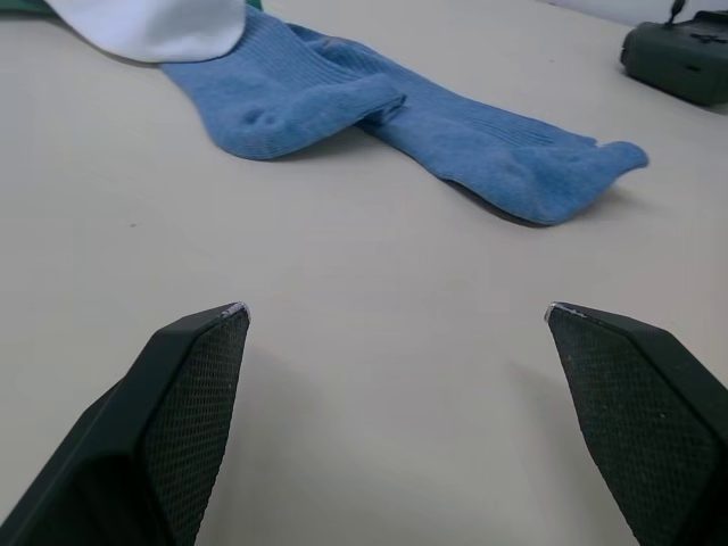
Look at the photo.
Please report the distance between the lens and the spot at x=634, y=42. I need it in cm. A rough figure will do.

33 centimeters

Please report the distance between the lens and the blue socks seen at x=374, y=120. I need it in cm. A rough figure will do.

21 centimeters

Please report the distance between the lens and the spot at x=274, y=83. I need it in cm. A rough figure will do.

22 centimeters

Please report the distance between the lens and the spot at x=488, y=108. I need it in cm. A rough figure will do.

25 centimeters

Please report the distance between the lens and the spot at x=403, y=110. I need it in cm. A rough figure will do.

22 centimeters

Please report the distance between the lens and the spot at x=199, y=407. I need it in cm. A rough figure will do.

7 centimeters

